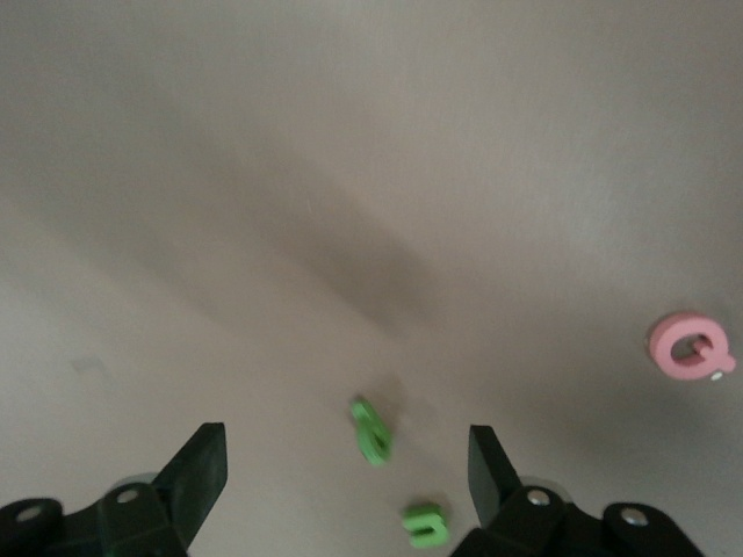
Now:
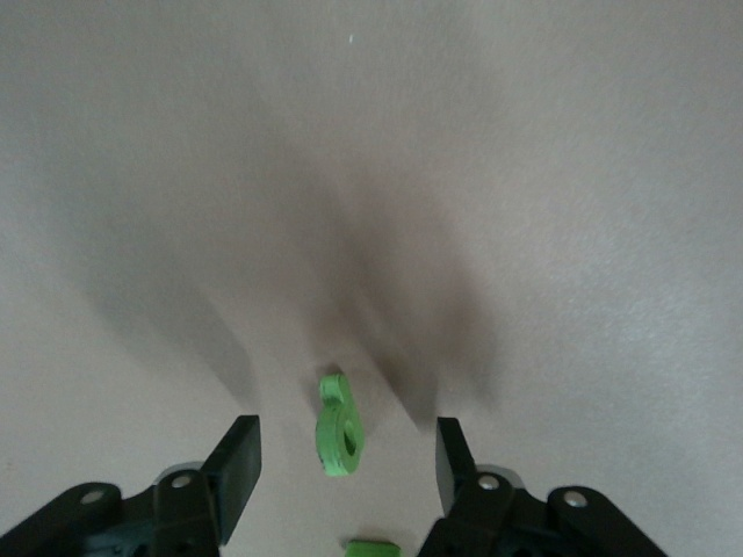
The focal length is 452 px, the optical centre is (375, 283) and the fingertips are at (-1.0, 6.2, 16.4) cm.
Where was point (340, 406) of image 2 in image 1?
[368, 419]
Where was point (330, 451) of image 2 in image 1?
[368, 449]
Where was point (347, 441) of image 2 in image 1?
[378, 440]
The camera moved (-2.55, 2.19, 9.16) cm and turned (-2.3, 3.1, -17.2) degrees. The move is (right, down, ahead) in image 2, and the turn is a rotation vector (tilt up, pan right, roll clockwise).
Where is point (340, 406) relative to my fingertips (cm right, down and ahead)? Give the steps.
Same point in image 1: (368, 419)
Lens distortion: small
Corrected for the turn = (368, 419) rotated by (2.3, -3.1, 17.2) degrees = (307, 389)
Disparity in x = 307 - 340 = -33 px
Pixels from centre = 307 - 375 = -68 px
Depth = (focal length * move right - pixels from centre * move ahead) / disparity = (452 * (-2.55) - (-68) * 9.16) / (-33) = (-1152.6 - (-622.88)) / (-33) = -529.72 / (-33) = 16.1 cm
Right of the camera = (x - centre x) * depth / focal length = (340 - 375) * 16.1 / 452 = -1.2 cm
Down from the camera = (y - centre y) * depth / focal length = (406 - 283) * 16.1 / 452 = 4.4 cm
From the fingertips = (right, down, depth) - fingertips = (-1.2, 4.4, 16.1) - (-1.0, 6.2, 16.4) = (-0.2, -1.8, -0.3) cm
Would the fingertips close on that exact spot? no
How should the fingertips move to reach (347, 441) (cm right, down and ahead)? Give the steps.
Same point in image 1: (378, 440)
Lens distortion: small
Corrected for the turn = (378, 440) rotated by (2.3, -3.1, 17.2) degrees = (311, 411)
Disparity in x = 311 - 347 = -36 px
Pixels from centre = 311 - 375 = -64 px
Depth = (focal length * move right - pixels from centre * move ahead) / disparity = (452 * (-2.55) - (-64) * 9.16) / (-36) = (-1152.6 - (-586.24)) / (-36) = -566.36 / (-36) = 15.7 cm
Right of the camera = (x - centre x) * depth / focal length = (347 - 375) * 15.7 / 452 = -1.0 cm
Down from the camera = (y - centre y) * depth / focal length = (441 - 283) * 15.7 / 452 = 5.5 cm
From the fingertips = (right, down, depth) - fingertips = (-1.0, 5.5, 15.7) - (-1.0, 6.2, 16.4) = (0.0, -0.7, -0.7) cm
Would the fingertips close on that exact spot? yes
